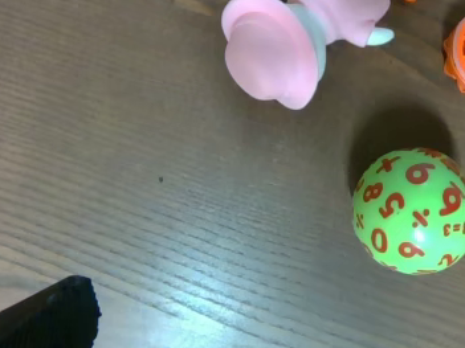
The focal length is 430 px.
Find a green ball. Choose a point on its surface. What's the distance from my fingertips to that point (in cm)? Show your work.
Where the fingertips would meet: pixel (287, 300), depth ≈ 9.5 cm
Green ball: pixel (415, 200), depth ≈ 20.2 cm
Forward = object depth − fingertip depth = 20.2 − 9.5 = 10.7 cm
Right of the fingertips ≈ 5.9 cm
Down from the fingertips ≈ -0.9 cm
Straight-line distance = √(forward² + right² + down²) = √(10.7² + 5.9² + (-0.9)²) = 12.3 cm
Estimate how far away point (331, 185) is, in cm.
26.4
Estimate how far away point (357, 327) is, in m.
0.265
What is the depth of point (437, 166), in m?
0.210
